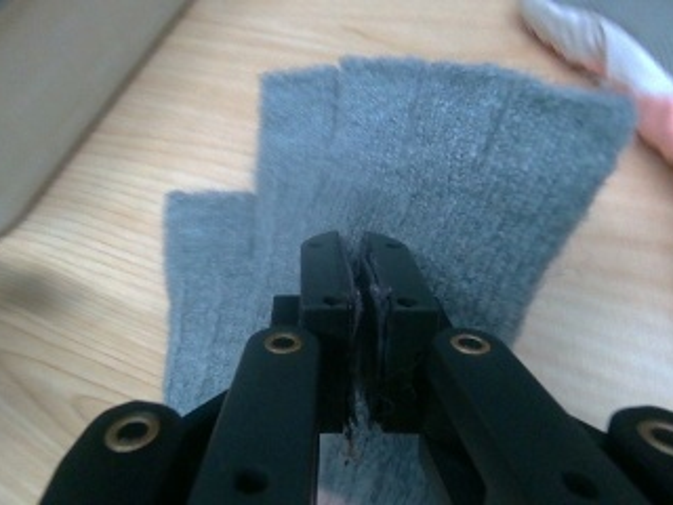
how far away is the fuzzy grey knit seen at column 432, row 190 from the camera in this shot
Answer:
about 133mm
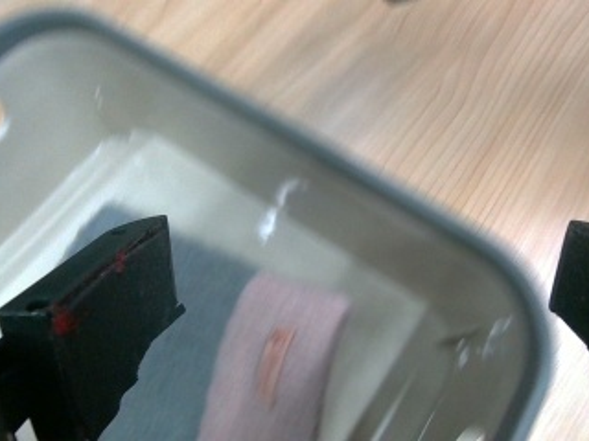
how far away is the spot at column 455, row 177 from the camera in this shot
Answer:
about 238mm
